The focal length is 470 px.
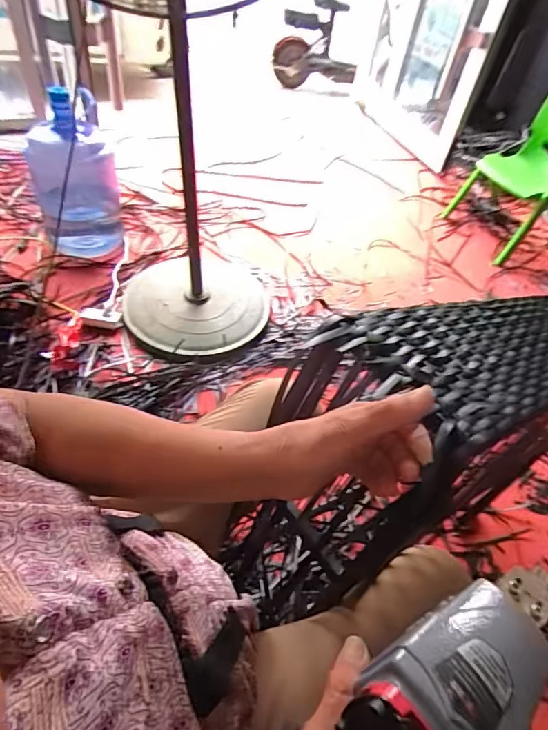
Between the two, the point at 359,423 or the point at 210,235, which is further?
the point at 210,235

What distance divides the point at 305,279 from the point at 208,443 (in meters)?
1.372

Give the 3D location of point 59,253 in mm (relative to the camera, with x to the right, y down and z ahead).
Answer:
(-742, -386, 1626)

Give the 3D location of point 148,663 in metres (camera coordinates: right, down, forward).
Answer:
(-0.074, 0.176, 0.277)

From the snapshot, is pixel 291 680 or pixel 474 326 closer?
pixel 291 680

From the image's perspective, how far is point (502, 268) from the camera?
6.105 ft

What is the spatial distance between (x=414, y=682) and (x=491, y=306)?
585 mm

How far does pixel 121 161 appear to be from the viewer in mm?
2261

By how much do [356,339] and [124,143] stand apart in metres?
2.235

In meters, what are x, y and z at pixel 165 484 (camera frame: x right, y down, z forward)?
(-0.082, 0.090, 0.355)

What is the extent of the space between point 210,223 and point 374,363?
1.606 metres

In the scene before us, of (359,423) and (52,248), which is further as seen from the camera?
(52,248)

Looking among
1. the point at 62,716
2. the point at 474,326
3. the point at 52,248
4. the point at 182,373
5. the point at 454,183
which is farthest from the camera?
the point at 454,183

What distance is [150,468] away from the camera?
35.3 centimetres

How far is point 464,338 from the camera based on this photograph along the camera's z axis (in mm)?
546

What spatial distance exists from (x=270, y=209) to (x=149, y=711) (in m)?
1.923

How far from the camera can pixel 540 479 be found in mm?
1190

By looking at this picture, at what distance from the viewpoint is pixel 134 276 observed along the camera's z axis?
156.9 cm

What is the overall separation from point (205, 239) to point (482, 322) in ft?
4.505

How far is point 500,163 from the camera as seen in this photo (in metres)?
1.981

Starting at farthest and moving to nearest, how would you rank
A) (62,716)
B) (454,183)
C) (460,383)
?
(454,183)
(460,383)
(62,716)

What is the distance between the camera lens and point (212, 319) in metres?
1.399

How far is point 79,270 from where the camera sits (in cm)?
161.4
